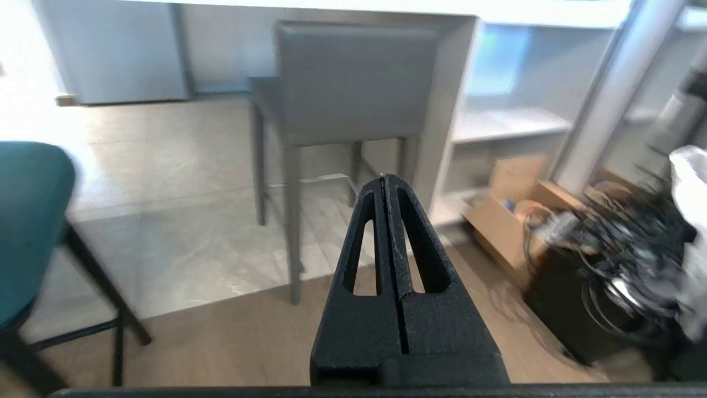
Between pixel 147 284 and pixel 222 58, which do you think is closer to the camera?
pixel 147 284

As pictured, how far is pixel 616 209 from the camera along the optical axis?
1.128 m

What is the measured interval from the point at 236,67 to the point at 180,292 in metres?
1.840

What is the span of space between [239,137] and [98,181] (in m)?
0.712

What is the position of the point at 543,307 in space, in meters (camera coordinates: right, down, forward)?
(0.601, 0.347, 1.140)

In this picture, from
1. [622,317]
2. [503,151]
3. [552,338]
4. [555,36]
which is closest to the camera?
[622,317]

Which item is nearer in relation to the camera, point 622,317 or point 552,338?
point 622,317

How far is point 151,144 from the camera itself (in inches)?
72.79

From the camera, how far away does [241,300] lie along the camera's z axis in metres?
1.109

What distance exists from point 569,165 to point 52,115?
2.662m

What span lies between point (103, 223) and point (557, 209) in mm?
1715

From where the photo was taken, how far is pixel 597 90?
1255 mm

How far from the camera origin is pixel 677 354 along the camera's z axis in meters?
0.928

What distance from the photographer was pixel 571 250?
1037mm

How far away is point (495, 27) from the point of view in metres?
1.350

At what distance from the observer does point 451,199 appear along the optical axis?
145.8cm

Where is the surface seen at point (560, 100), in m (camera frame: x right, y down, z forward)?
(0.787, -0.379, 1.363)

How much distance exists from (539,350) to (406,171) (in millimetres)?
673

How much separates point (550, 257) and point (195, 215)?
1288 mm

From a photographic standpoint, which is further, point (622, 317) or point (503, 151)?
point (503, 151)

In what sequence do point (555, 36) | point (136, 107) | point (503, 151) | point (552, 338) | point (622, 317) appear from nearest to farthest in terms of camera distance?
1. point (622, 317)
2. point (552, 338)
3. point (555, 36)
4. point (503, 151)
5. point (136, 107)

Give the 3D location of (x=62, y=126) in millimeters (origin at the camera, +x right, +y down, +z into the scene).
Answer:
(-1590, -390, 1913)

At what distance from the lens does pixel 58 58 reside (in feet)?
6.479
